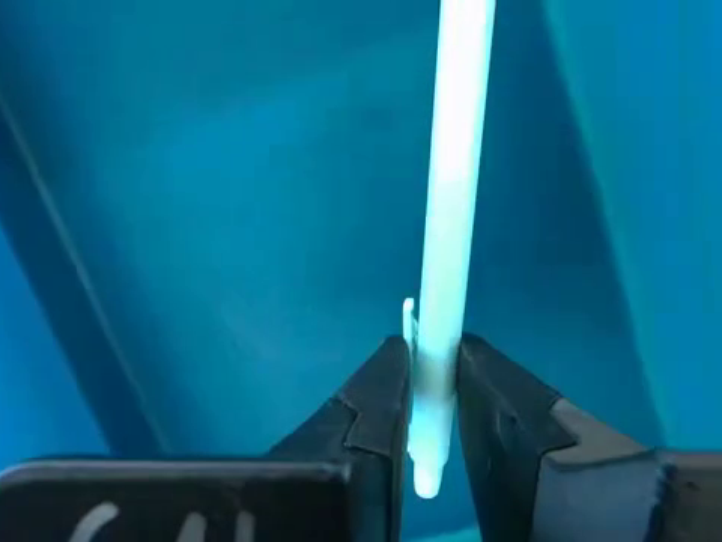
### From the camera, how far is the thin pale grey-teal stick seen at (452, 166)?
8.7 cm

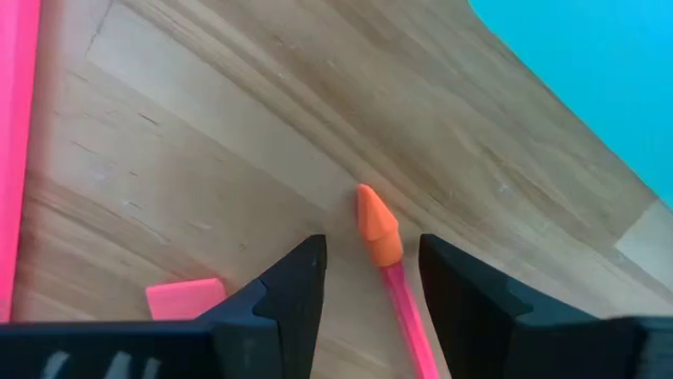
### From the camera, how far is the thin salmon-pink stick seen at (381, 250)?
10.7 cm

